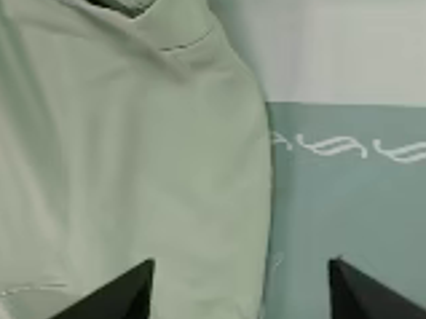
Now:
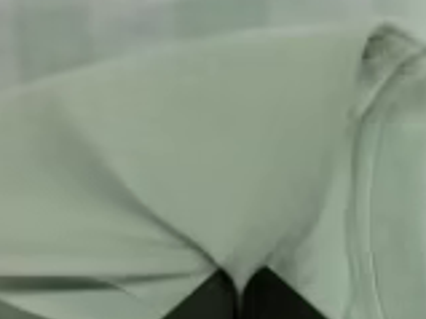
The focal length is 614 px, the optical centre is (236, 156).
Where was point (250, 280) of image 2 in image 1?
on the gripper
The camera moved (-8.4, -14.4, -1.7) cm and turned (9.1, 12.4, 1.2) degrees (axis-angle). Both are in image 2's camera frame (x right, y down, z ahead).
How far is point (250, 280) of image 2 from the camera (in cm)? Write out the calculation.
Same point in image 1: it moves with the camera, so can't triangulate
Depth: about 17.7 cm
